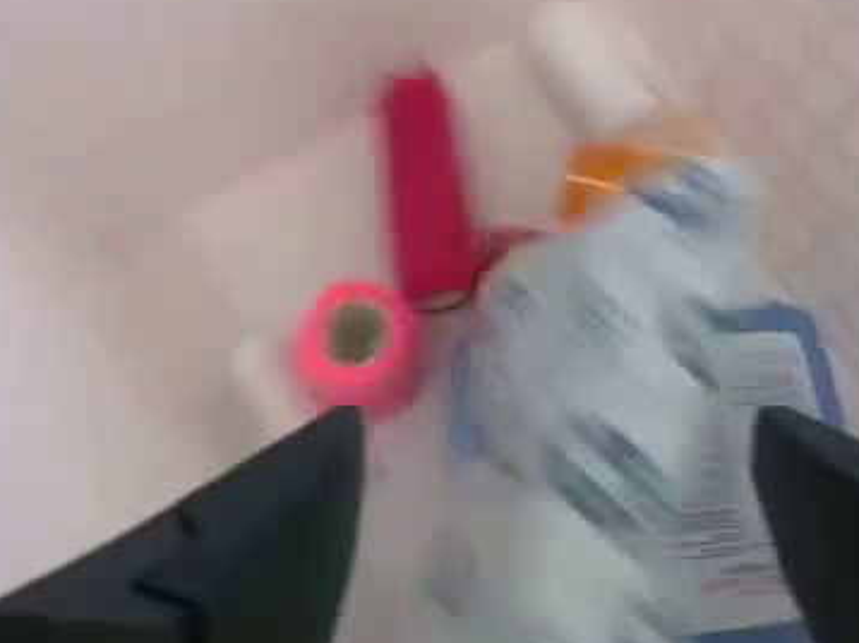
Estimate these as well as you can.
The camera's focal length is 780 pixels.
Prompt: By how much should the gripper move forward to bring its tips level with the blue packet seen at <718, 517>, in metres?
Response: around 0.154m

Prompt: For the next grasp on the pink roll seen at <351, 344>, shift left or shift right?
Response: left

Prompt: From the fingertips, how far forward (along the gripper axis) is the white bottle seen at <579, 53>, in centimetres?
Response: around 32.3cm

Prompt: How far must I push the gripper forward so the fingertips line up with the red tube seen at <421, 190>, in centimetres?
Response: around 25.8cm

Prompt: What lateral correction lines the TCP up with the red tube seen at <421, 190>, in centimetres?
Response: left: 4.9cm

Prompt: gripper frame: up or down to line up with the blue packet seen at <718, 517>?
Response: down

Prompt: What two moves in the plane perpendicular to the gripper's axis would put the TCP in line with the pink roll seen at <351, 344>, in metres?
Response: left: 0.074m, down: 0.065m

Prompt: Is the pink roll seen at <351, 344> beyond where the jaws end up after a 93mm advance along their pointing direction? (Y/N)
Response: Y

